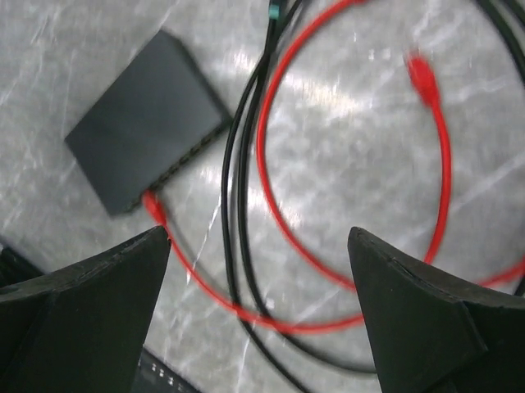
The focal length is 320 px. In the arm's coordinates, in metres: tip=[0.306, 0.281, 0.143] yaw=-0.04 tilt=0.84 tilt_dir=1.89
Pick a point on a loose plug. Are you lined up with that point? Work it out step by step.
Loose plug: pixel (420, 74)
Spot straight below the gripper: (321, 201)
Error right in the picture ≈ 0.070 m
Error up in the picture ≈ 0.095 m
Picture right, in the arm's axes = (cos(yaw), sin(yaw)) = (cos(-0.04), sin(-0.04)) = (0.999, -0.040)
Picture up, in the arm's axes = (-sin(yaw), cos(yaw)) = (0.040, 0.999)
Move = error right × picture right + error up × picture up = 0.070 × (0.999, -0.040) + 0.095 × (0.040, 0.999) = (0.074, 0.092) m
Goal = tip + move = (0.306, 0.281) + (0.074, 0.092) = (0.380, 0.373) m
Distance to move = √(0.074² + 0.092²) = 0.118 m
Lined up (within 0.02 m)? 0.118 ≥ 0.02, so no
